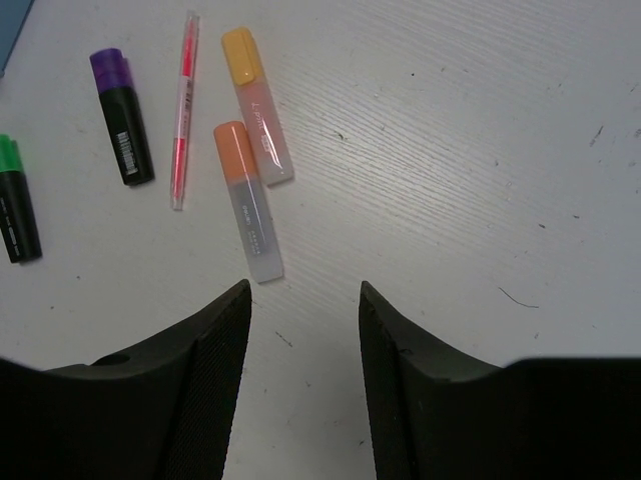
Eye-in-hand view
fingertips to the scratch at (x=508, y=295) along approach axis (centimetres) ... 6.0
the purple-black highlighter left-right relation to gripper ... left
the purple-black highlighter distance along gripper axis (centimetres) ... 19.4
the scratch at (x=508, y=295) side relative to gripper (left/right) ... right
